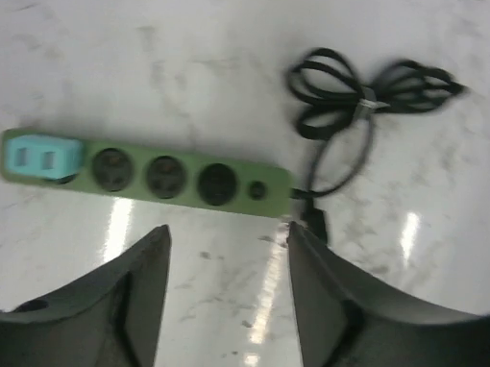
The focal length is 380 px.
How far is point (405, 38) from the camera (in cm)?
36.2
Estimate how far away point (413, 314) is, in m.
0.06
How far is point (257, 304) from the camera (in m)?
0.38
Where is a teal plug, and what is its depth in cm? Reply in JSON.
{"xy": [36, 156], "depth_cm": 26.0}
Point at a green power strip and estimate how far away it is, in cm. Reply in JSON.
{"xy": [121, 170], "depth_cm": 31.6}
